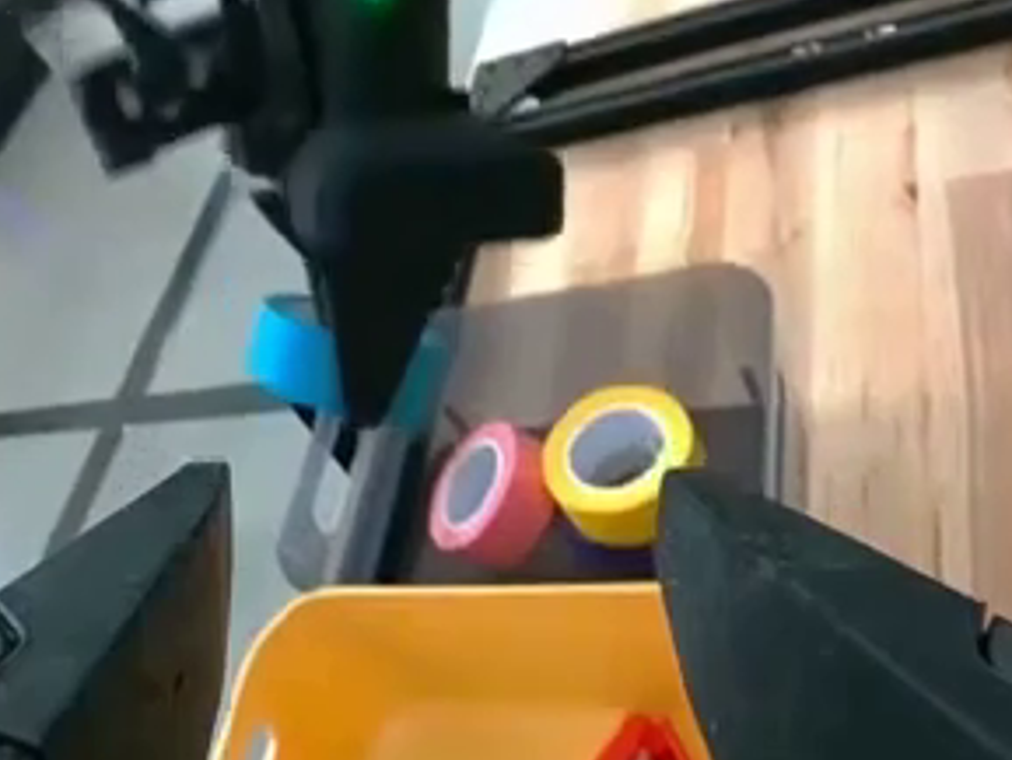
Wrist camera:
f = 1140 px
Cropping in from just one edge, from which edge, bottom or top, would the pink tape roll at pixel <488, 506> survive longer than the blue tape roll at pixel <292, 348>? top
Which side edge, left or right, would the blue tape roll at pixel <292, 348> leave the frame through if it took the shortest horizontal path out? left
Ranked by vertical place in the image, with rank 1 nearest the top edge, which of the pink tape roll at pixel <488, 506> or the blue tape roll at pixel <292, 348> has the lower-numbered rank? the blue tape roll
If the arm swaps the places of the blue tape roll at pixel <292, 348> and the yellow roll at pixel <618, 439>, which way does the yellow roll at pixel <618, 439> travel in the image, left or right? left
